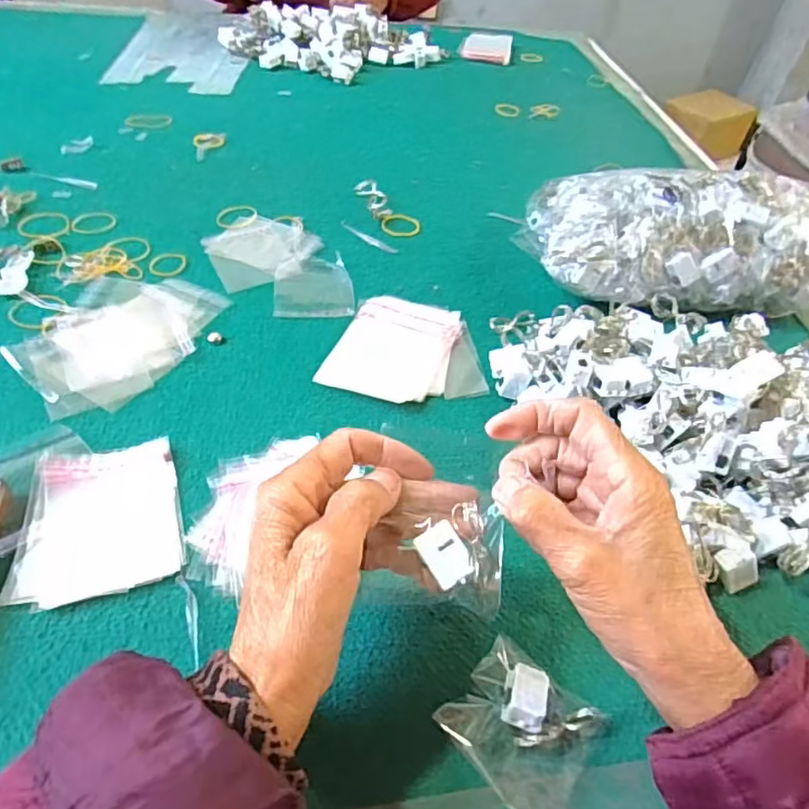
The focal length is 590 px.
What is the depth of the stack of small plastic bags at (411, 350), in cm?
46.3
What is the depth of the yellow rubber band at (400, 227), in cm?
58.8
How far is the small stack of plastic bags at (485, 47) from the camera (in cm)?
96.4
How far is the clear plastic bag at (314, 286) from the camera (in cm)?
51.3
